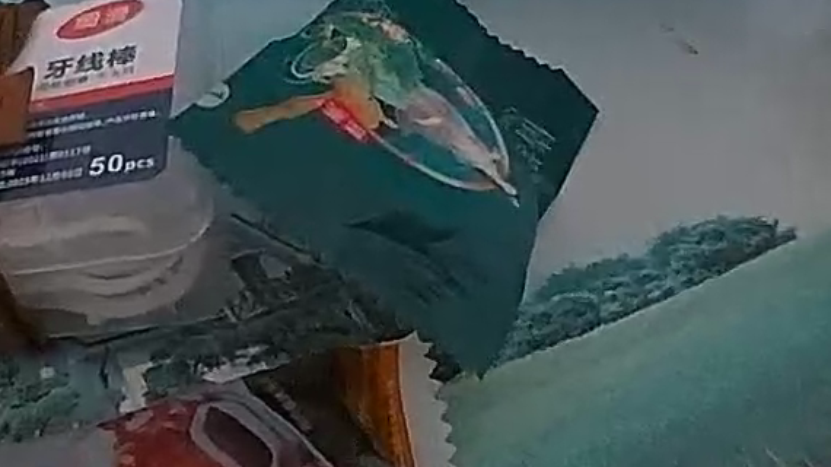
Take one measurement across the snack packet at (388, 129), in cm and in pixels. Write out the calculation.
Actual span ≈ 4.7 cm
Edge pixels: (275, 43), (532, 239)
Apparent span = sqrt((532 - 275)^2 + (239 - 43)^2) = 323 px
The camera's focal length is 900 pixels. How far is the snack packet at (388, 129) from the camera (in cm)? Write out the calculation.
Depth = focal length * actual span / apparent span = 900 * 4.7 / 323 = 13.1 cm
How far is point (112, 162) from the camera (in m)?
0.114
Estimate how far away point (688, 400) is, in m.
0.127
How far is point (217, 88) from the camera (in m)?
0.120
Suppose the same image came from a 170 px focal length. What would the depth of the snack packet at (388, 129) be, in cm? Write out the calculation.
Depth = focal length * actual span / apparent span = 170 * 4.7 / 323 = 2.5 cm
